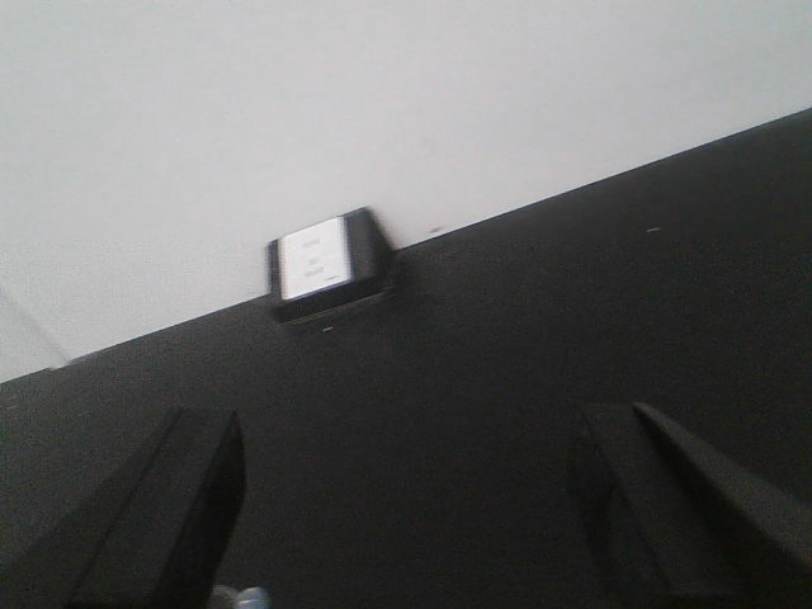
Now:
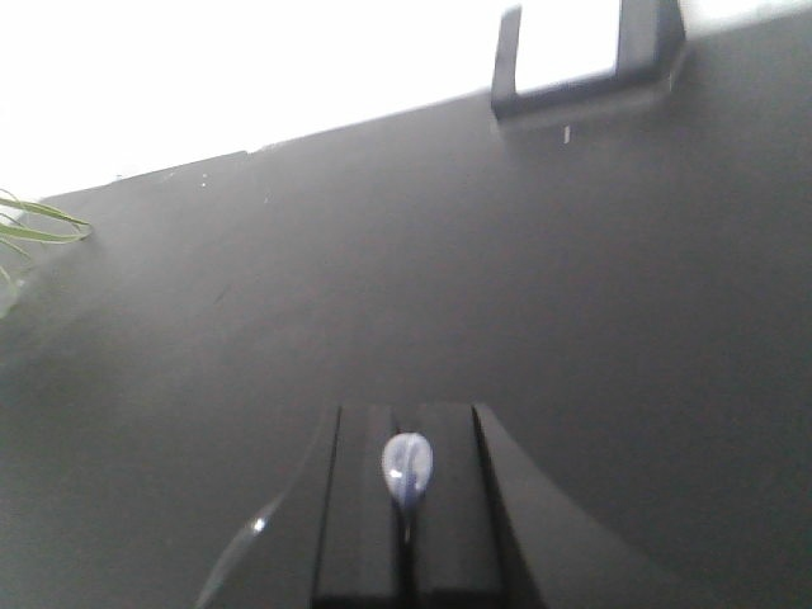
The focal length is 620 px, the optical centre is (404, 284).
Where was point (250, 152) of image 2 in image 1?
[58, 368]
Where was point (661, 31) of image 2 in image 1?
[375, 252]
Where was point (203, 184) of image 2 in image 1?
[10, 406]
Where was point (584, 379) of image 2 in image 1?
[345, 506]
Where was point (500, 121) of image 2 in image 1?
[278, 321]
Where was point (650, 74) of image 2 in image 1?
[373, 281]
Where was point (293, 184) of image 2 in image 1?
[107, 394]
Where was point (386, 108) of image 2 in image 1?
[185, 315]
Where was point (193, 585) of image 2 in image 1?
out of view
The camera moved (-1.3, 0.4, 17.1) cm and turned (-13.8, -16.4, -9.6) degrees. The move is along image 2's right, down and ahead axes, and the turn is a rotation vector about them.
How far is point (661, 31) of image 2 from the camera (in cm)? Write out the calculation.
In image 1: (375, 252)
Lens distortion: small
With the camera's turn undone = (375, 252) rotated by (13.8, 16.4, 9.6) degrees = (578, 105)
Shift in x = 578 − 661 = -83 px
Pixels from centre = 578 − 404 = 174 px
Depth = (focal length × move right − pixels from centre × move ahead) ÷ shift = (620 × (-1.3) − 174 × 17.1) ÷ (-83) = (-806 − 2975.4) ÷ (-83) = -3781.4 ÷ (-83) = 45.6 cm
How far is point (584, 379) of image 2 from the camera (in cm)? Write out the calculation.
In image 1: (345, 506)
Lens distortion: small
With the camera's turn undone = (345, 506) rotated by (13.8, 16.4, 9.6) degrees = (500, 351)
Shift in x = 500 − 584 = -84 px
Pixels from centre = 500 − 404 = 96 px
Depth = (focal length × move right − pixels from centre × move ahead) ÷ shift = (620 × (-1.3) − 96 × 17.1) ÷ (-84) = (-806 − 1641.6) ÷ (-84) = -2447.6 ÷ (-84) = 29.1 cm
